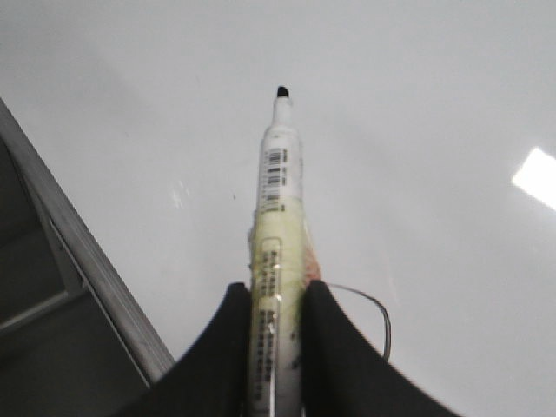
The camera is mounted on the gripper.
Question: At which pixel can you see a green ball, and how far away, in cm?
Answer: No green ball in this image.

Question: In this image, which is closer: the spot at 103,248 or the marker?
Answer: The marker.

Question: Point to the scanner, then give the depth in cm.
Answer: No scanner visible.

